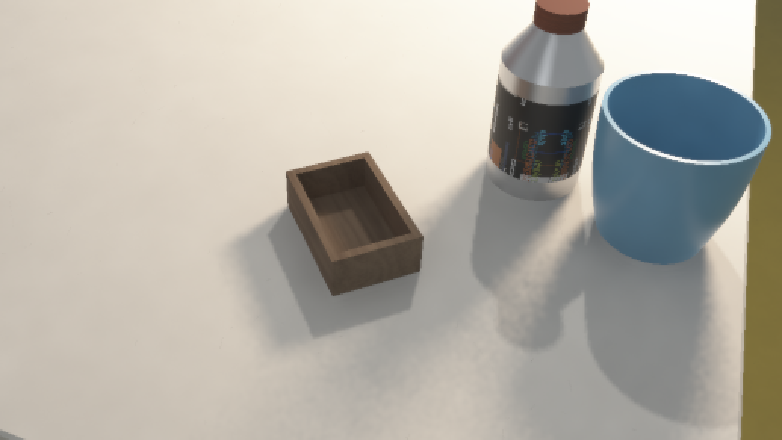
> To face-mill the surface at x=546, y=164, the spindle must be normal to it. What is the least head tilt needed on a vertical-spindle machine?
90 deg
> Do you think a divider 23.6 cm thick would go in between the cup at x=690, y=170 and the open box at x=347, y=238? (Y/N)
N
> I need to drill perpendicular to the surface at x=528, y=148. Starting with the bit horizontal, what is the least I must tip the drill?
0 deg
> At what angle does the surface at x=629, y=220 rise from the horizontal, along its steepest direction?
80 deg
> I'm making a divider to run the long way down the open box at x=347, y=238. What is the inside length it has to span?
7.2 cm
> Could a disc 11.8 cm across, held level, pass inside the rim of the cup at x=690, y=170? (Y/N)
N
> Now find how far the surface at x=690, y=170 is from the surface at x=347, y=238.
19.4 cm
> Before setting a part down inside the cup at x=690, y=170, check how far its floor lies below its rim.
8.4 cm
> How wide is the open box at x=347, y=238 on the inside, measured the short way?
4.5 cm
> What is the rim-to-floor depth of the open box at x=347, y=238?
2.3 cm
